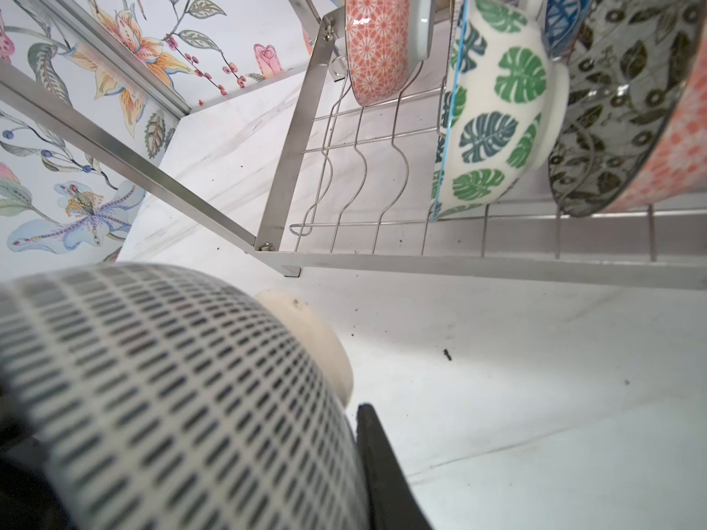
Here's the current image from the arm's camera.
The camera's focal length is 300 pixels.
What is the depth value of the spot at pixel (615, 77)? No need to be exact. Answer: About 19 centimetres
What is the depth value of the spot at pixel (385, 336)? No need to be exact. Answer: About 25 centimetres
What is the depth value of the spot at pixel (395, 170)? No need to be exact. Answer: About 30 centimetres
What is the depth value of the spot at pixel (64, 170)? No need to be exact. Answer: About 48 centimetres
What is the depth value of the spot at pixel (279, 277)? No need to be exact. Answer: About 32 centimetres
